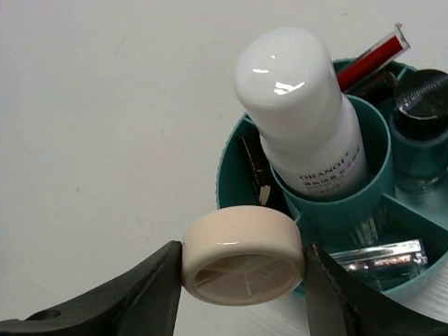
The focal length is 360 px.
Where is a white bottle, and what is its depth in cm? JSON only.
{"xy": [287, 86], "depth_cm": 11.9}
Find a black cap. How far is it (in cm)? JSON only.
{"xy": [426, 95], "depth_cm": 17.2}
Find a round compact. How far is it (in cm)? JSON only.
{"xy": [242, 251], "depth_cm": 12.7}
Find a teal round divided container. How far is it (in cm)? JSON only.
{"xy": [431, 222], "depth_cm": 17.5}
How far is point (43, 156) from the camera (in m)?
0.453
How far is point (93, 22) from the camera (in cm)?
51.2
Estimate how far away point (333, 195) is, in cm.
18.0
